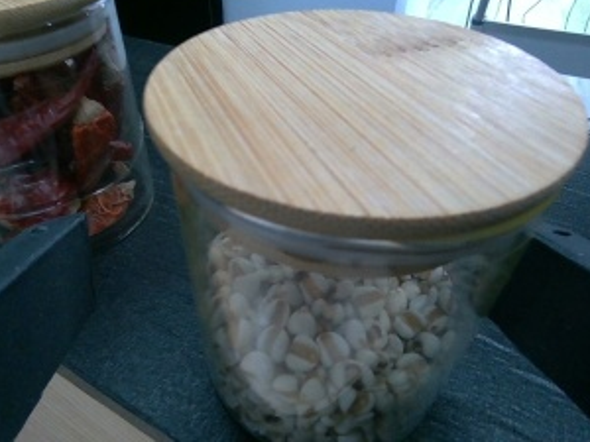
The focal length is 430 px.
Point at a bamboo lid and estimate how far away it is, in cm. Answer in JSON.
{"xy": [368, 124], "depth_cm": 5.6}
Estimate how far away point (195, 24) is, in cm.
156.5
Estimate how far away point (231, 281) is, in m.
0.064
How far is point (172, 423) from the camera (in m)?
0.101
